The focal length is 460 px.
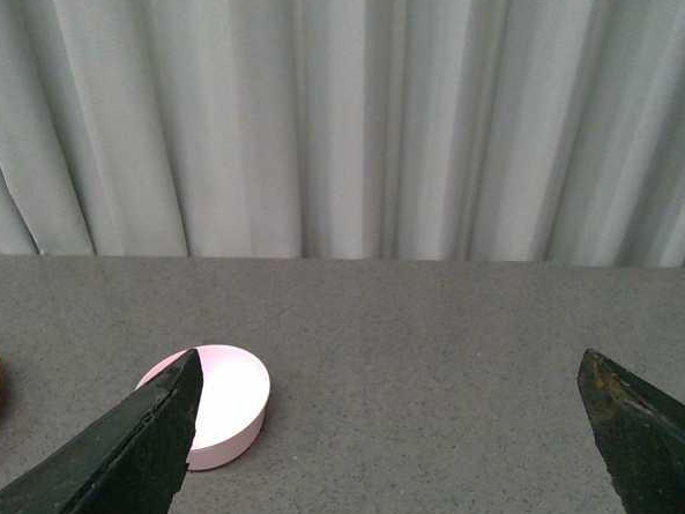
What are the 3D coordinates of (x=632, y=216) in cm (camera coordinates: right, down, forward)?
(43.8, -6.1, 68.8)

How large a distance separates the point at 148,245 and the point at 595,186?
673 mm

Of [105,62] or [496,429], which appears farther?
[105,62]

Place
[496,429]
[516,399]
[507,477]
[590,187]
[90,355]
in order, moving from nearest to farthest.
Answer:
[507,477], [496,429], [516,399], [90,355], [590,187]

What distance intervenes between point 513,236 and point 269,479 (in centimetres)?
50.6

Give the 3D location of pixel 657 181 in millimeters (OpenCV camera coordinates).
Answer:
(462, -110, 666)

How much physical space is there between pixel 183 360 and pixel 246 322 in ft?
1.610

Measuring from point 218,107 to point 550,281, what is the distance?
0.516 metres

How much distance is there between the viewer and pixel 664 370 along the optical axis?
0.504 meters

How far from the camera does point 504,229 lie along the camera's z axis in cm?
70.9

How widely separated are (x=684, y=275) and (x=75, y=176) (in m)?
0.899

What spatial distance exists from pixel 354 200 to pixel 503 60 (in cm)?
27.2

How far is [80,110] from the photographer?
0.595 metres

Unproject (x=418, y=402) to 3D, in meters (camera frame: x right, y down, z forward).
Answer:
(0.077, 0.147, 0.462)

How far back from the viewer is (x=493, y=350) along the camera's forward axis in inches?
20.77

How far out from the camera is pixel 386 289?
0.639m

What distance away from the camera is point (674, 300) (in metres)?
0.617

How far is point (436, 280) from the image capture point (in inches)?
25.90

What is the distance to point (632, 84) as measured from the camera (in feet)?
1.925

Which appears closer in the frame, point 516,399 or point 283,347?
point 516,399

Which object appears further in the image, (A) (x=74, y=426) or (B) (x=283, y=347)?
(B) (x=283, y=347)

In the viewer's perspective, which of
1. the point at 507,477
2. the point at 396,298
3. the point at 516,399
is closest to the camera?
the point at 507,477

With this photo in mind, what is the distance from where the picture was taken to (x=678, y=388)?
1.576ft
